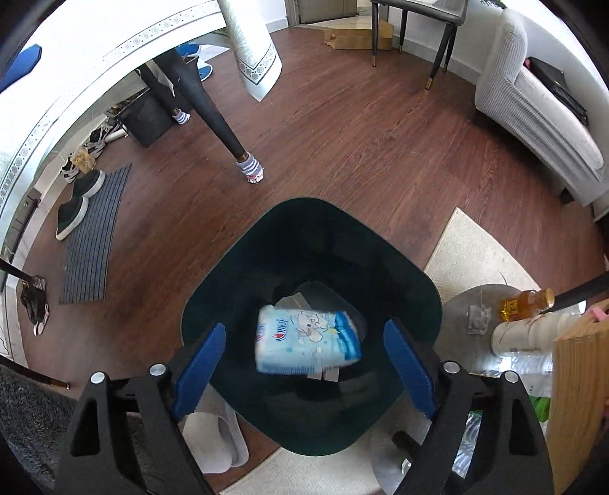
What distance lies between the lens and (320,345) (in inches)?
7.26

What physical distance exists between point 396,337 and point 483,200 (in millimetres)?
718

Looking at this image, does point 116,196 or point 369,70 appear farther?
point 369,70

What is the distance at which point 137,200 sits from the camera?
2.132 ft

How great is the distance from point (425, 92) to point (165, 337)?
132.6cm

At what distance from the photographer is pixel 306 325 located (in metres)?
0.20

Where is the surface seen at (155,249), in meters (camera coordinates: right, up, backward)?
(-0.425, 0.021, -0.574)

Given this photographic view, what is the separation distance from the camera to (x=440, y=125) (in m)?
0.67

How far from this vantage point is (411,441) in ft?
0.76

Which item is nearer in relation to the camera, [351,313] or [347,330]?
[347,330]

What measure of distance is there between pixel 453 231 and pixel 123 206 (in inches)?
41.88

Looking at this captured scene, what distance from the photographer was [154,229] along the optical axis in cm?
59.8

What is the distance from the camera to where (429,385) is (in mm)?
62

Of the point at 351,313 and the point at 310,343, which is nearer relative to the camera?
the point at 310,343

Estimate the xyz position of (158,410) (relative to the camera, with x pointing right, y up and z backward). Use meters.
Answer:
(-0.044, -0.046, -0.048)

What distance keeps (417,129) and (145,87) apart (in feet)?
3.27

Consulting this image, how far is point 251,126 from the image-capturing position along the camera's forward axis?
2.331ft
